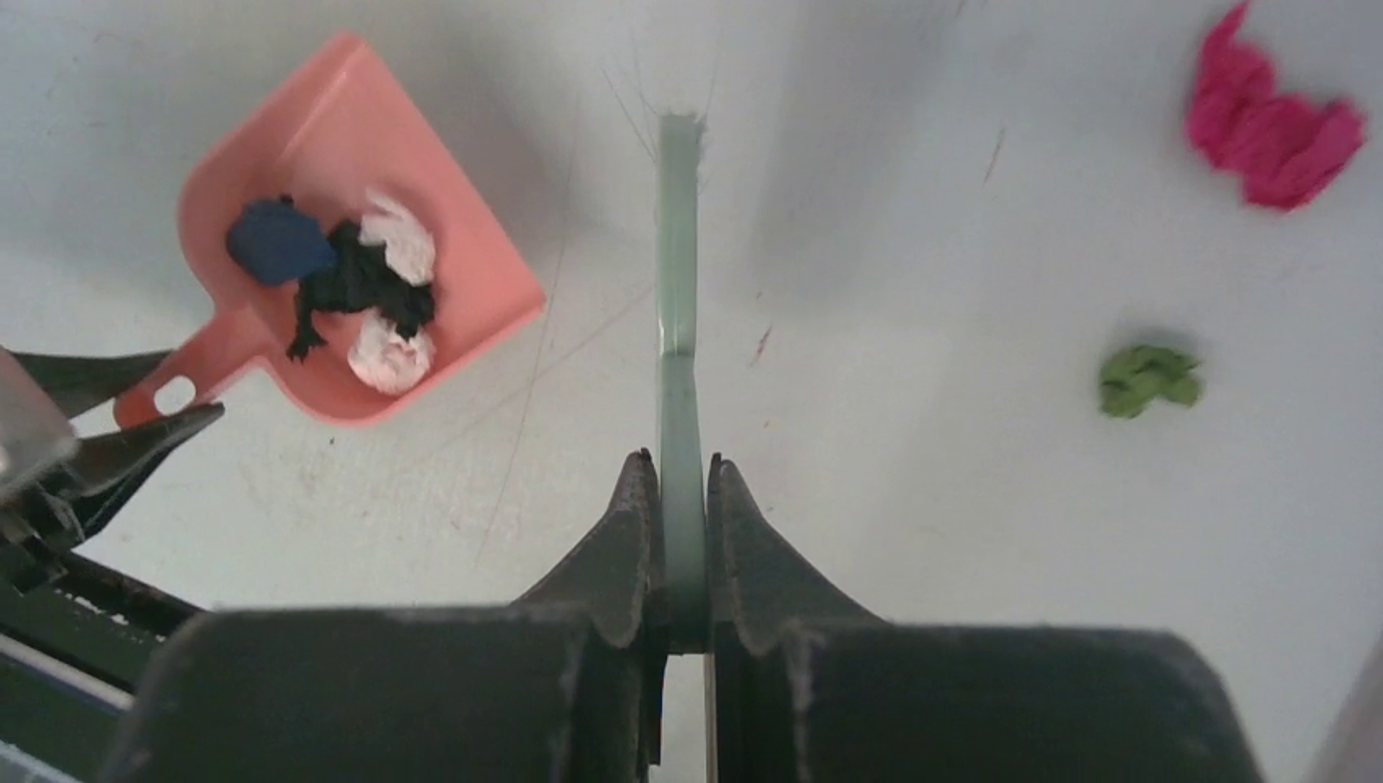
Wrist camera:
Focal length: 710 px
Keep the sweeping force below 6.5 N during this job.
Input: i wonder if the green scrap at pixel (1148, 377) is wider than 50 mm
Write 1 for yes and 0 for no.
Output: 0
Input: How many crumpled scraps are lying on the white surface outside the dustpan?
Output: There are two crumpled scraps outside the dustpan.
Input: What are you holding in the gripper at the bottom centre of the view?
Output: A pale green brush-like strip
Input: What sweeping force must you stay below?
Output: The sweeping force must stay below 6.5 N.
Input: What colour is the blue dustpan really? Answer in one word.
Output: Pink
